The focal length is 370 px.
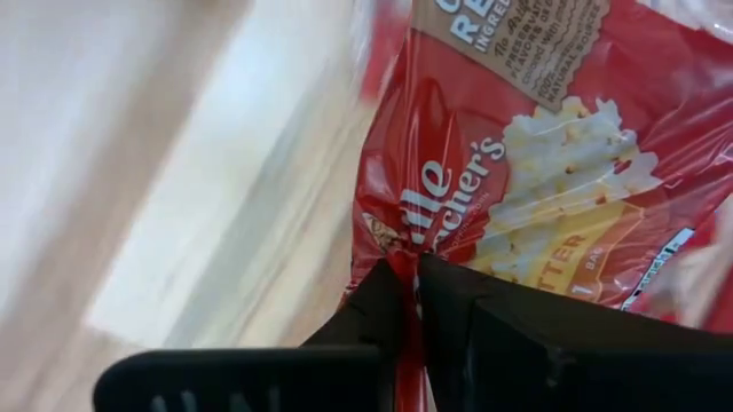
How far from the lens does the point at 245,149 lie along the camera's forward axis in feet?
0.645

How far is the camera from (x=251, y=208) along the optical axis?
20.2cm

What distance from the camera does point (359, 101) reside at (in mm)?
202

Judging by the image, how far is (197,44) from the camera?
18.4 cm

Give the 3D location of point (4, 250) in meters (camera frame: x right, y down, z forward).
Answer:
(-0.183, 0.020, 0.183)

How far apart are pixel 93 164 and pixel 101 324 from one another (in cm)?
8.6

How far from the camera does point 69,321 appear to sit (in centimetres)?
19.5

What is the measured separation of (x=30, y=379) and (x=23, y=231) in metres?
0.081

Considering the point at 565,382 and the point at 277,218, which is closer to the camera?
the point at 565,382

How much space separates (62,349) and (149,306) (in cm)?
5.0

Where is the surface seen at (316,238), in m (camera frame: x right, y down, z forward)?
(-0.030, 0.017, 0.212)

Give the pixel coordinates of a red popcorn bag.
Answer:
(517, 172)

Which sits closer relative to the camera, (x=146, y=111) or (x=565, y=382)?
(x=565, y=382)

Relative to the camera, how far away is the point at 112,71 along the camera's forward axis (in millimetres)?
179

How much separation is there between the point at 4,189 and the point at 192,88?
103 millimetres

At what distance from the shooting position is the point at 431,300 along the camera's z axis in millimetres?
72

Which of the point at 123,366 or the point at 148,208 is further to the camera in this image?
the point at 148,208

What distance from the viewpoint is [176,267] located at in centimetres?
20.1
